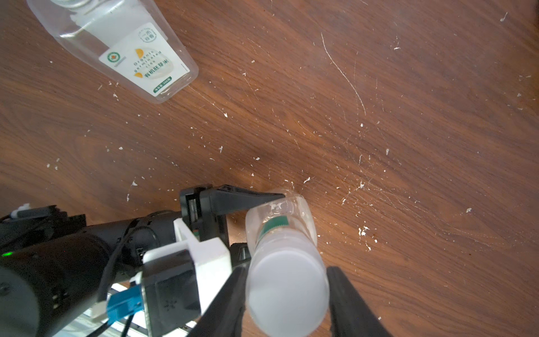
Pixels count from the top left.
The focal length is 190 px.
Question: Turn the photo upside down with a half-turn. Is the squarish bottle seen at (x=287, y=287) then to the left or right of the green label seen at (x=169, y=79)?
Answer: Left

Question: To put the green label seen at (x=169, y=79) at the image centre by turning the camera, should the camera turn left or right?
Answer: Left

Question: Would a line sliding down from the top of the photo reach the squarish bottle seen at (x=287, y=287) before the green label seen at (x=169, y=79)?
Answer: No

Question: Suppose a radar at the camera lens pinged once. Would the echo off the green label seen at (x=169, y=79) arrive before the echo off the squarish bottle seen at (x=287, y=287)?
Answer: No

